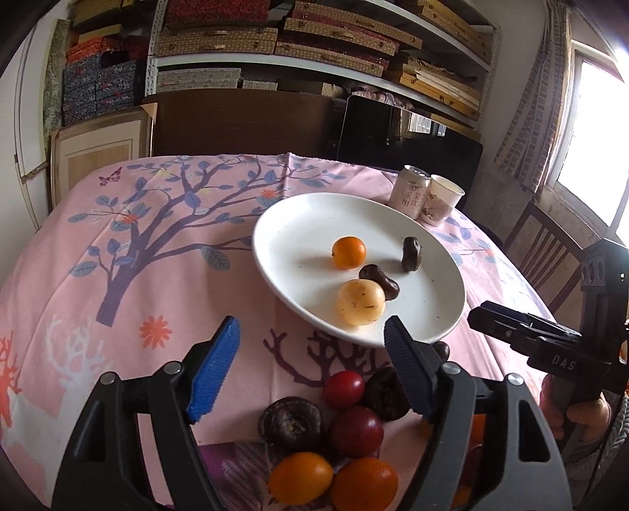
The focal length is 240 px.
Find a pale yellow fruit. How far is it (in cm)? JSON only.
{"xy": [360, 301], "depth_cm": 19.6}
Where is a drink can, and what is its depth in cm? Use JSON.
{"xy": [409, 192], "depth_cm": 39.0}
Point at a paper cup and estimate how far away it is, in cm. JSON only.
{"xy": [442, 200], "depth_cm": 38.8}
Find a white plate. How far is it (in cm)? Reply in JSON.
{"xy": [283, 244], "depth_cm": 28.3}
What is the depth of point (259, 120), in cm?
93.9
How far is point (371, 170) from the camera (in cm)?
58.2
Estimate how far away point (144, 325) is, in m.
0.17
